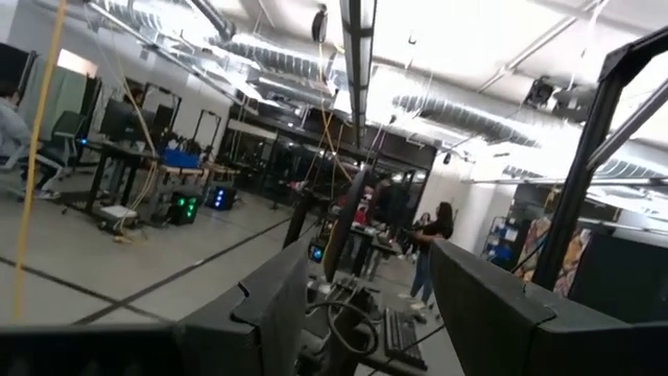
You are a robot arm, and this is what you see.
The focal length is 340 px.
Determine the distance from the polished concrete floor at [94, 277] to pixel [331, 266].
~2.63 meters.
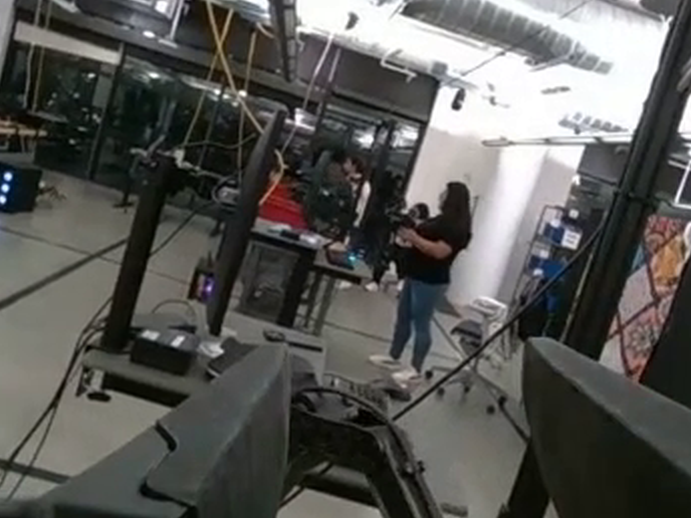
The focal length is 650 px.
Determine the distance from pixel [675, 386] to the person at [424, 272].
~1.69 meters.
